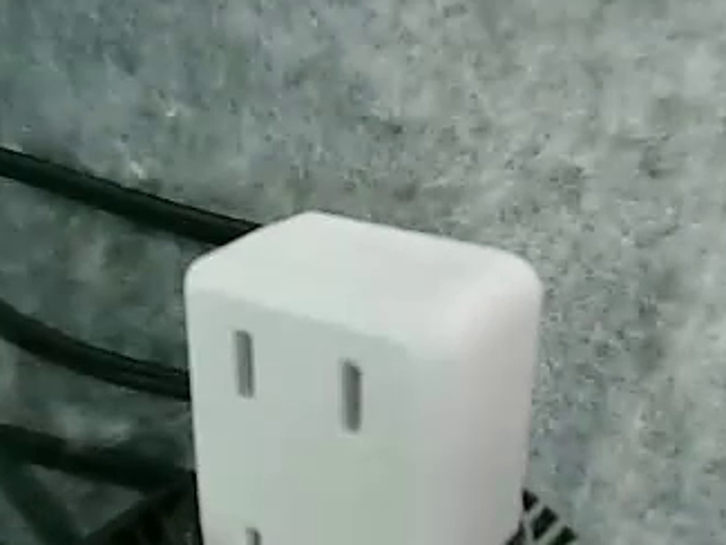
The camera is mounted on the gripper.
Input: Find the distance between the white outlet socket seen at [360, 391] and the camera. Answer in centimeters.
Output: It's 11 cm away.
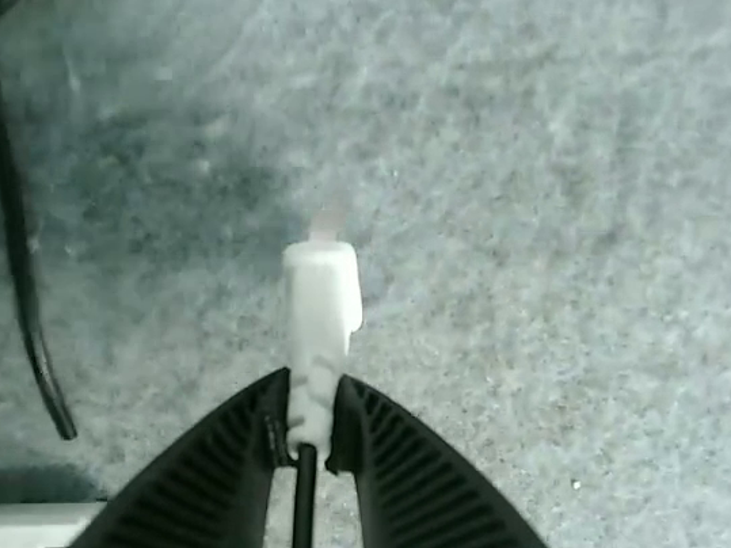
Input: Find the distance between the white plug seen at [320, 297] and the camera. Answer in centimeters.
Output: It's 13 cm away.
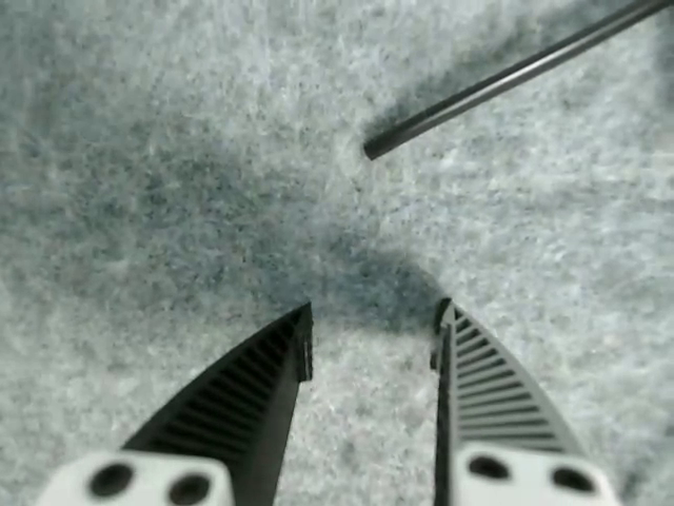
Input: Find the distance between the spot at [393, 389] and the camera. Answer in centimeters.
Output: It's 13 cm away.
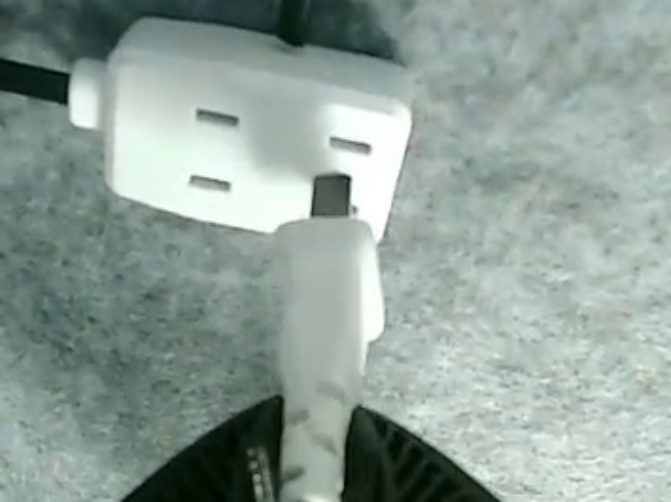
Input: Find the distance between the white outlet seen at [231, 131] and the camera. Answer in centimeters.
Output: It's 14 cm away.
